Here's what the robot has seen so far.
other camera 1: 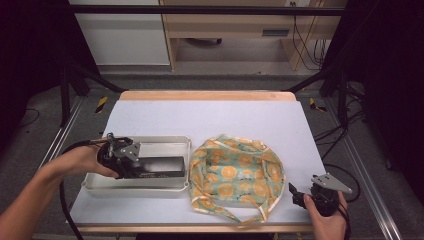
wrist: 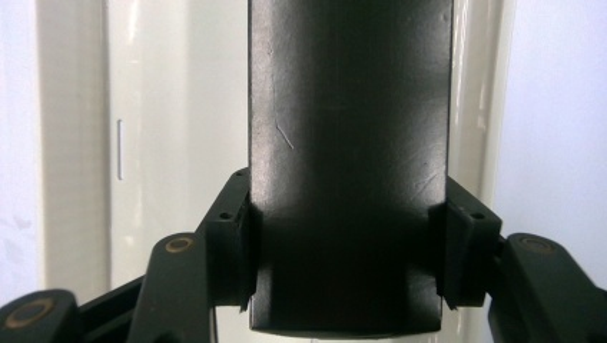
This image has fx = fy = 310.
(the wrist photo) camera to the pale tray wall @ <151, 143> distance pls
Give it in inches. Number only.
7.0

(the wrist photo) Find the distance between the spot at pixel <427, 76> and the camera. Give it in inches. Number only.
3.0

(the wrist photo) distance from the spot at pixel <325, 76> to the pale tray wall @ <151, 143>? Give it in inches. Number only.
5.5

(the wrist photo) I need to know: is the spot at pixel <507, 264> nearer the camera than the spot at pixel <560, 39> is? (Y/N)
Y

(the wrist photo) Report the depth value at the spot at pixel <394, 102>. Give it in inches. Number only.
3.0

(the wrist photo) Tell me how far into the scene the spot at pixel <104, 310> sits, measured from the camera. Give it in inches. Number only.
2.4

